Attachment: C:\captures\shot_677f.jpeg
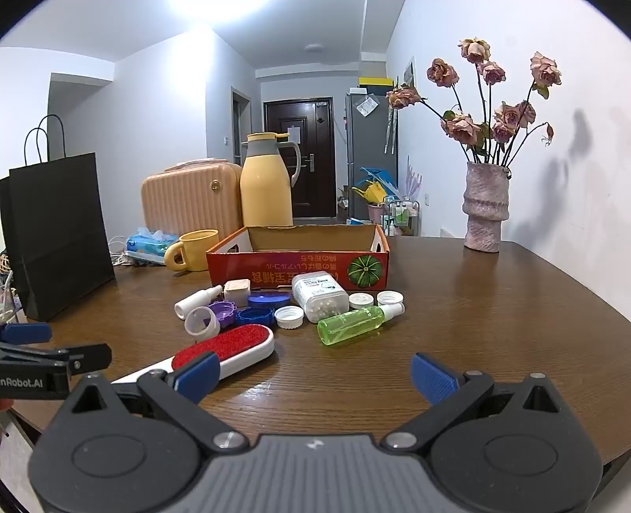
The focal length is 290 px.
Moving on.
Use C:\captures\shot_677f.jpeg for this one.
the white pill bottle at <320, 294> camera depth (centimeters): 41
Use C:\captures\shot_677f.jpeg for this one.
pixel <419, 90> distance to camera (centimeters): 179
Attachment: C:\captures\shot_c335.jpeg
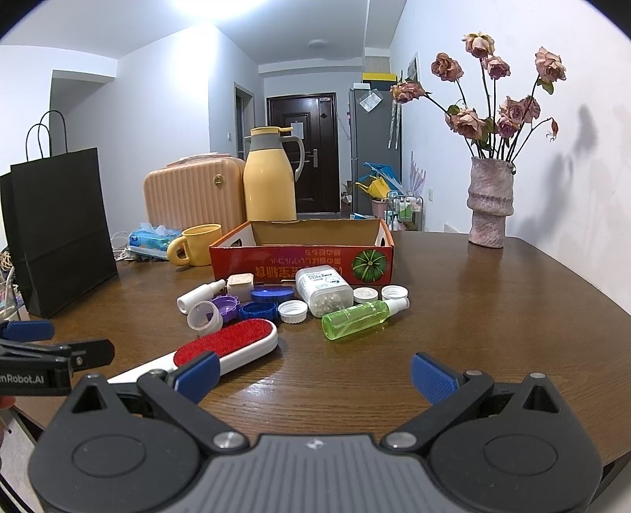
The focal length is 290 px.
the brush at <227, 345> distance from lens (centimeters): 31
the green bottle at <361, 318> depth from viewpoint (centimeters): 37
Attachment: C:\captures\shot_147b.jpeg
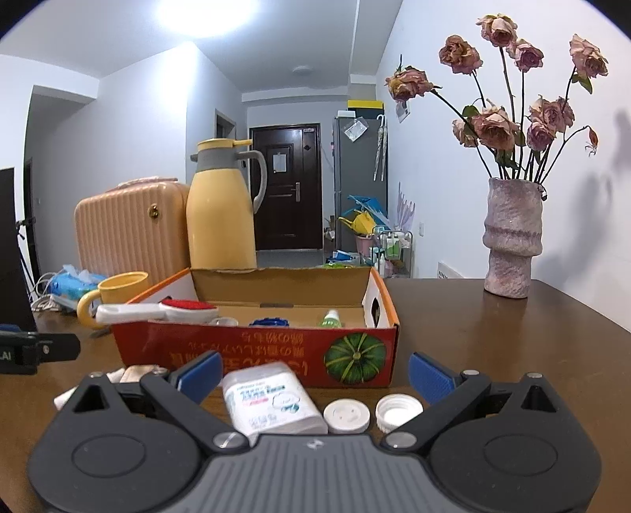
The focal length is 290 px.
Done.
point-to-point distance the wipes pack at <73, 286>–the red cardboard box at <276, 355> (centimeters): 48
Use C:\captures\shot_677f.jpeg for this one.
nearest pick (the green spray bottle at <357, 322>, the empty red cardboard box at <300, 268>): green spray bottle
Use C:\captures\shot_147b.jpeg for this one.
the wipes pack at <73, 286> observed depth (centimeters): 44
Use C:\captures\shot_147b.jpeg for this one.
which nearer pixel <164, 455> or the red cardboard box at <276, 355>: pixel <164, 455>
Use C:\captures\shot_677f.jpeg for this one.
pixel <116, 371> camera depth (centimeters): 31
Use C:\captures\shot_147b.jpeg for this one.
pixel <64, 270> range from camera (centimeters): 45
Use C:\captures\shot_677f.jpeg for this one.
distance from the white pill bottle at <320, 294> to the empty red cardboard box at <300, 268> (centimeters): 11
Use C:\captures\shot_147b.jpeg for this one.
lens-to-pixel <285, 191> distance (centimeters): 464
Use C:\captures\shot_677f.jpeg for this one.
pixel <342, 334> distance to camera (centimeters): 36
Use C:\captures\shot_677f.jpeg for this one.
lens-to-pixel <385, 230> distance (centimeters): 248
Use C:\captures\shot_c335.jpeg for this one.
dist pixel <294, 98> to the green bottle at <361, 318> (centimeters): 507
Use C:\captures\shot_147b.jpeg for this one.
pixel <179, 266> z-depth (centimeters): 56
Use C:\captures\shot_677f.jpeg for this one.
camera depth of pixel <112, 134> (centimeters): 258
